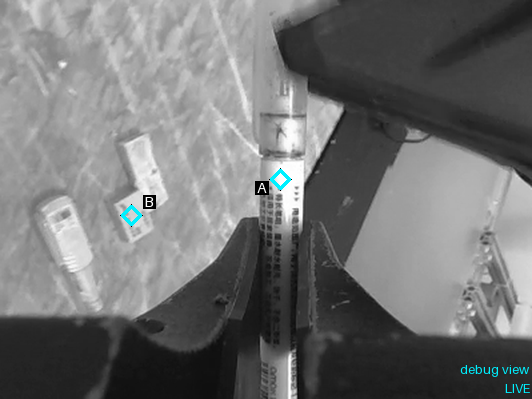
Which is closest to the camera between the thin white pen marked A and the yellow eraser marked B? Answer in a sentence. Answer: It looks like the thin white pen is nearer.
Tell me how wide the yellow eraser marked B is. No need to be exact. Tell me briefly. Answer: 2 cm, roughly.
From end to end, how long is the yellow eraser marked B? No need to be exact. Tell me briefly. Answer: 3 cm or so.
